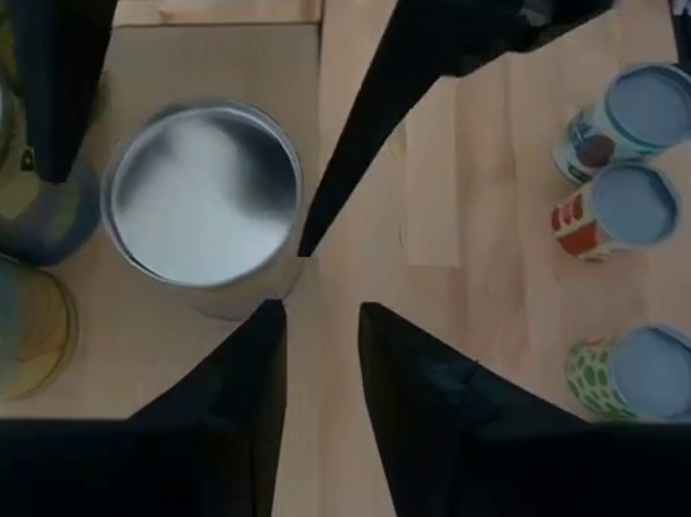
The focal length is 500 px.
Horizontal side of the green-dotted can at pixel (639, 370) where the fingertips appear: left
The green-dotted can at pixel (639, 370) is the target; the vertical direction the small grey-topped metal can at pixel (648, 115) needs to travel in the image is down.
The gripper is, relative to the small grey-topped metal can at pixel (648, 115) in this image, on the left.
